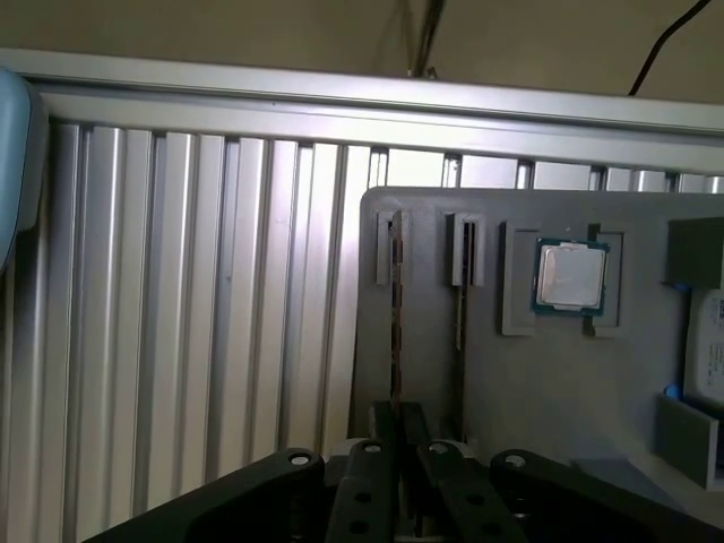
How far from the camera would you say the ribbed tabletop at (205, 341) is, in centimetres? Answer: I'd say 24.5 cm.
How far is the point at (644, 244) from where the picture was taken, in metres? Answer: 0.232 m or so.
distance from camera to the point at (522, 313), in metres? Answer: I'd estimate 0.226 m.
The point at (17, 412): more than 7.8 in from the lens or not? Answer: Yes
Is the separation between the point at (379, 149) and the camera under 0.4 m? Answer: Yes
